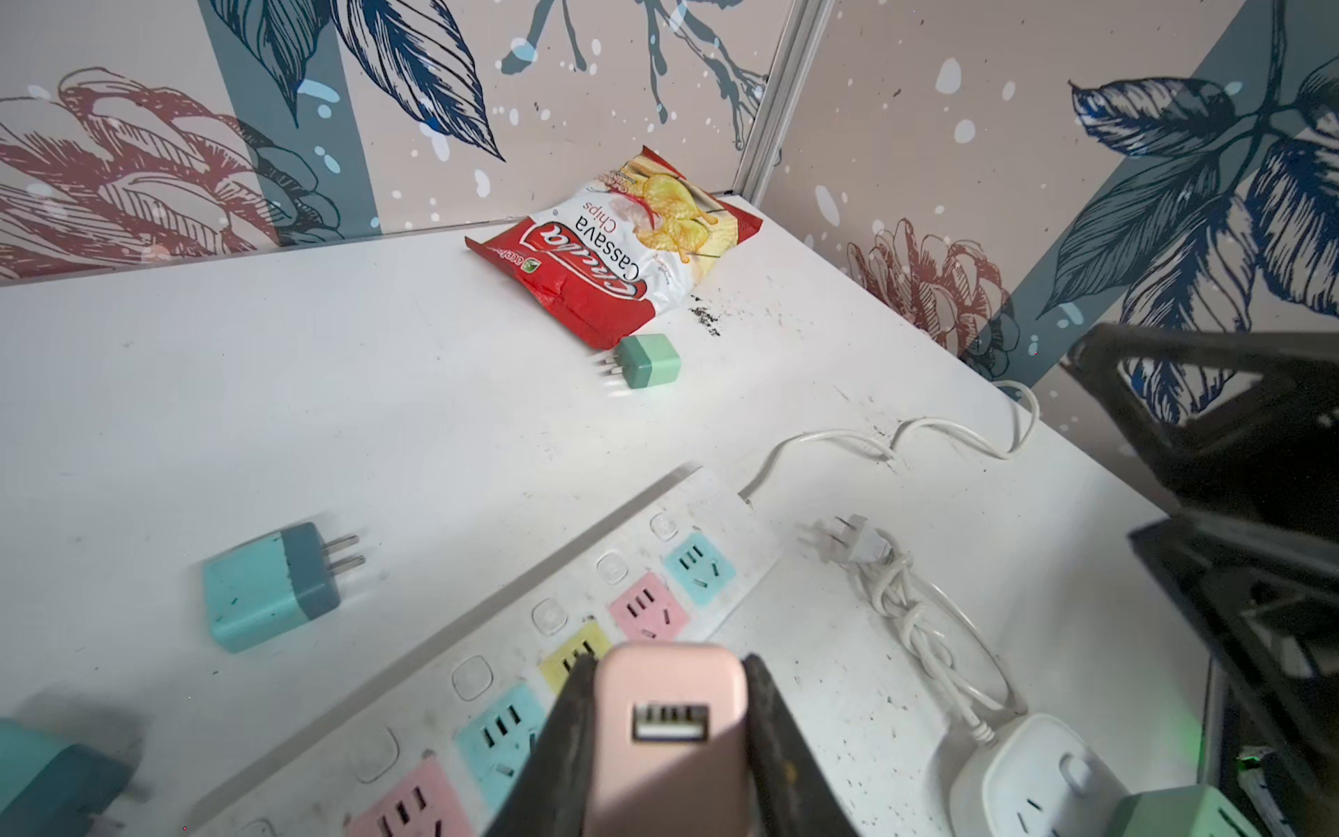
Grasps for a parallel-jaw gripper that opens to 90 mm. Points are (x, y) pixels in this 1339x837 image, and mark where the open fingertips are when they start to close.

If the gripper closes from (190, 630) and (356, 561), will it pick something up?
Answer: Yes

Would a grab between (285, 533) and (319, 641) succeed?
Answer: Yes

